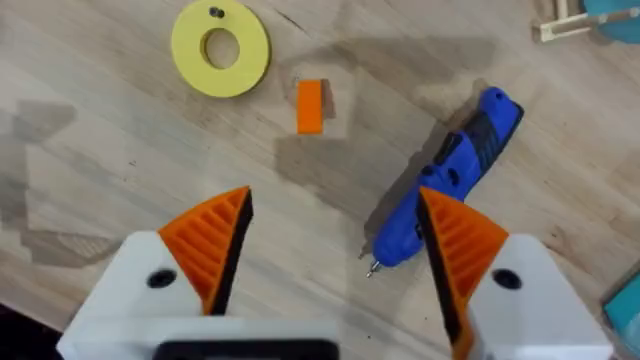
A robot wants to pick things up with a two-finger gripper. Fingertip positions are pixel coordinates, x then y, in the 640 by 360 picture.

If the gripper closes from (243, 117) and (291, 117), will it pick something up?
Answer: No

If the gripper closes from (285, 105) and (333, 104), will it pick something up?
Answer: Yes

